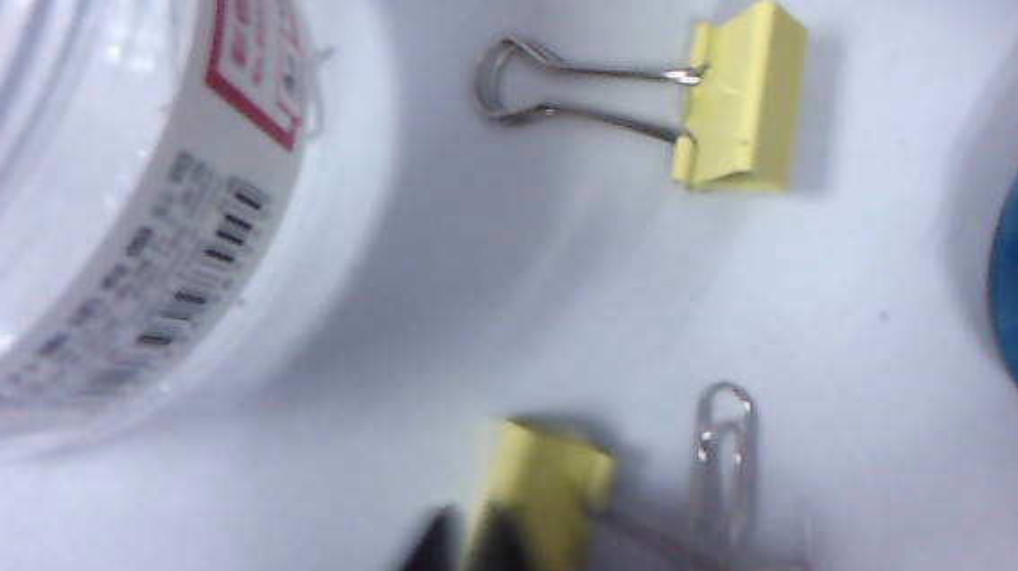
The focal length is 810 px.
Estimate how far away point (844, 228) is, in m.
0.122
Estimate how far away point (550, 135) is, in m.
0.126
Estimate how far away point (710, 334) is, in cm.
11.9
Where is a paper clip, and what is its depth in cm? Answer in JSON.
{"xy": [731, 142], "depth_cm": 11.4}
